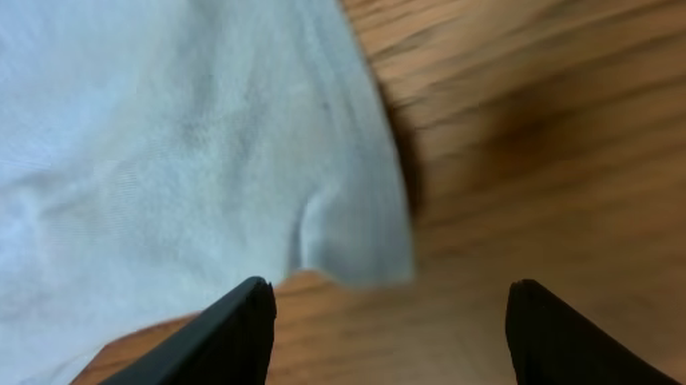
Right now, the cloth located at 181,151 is 13.7 cm from the gripper tips.
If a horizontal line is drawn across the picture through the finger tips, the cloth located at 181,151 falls above it.
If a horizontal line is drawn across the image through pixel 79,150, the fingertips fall below it.
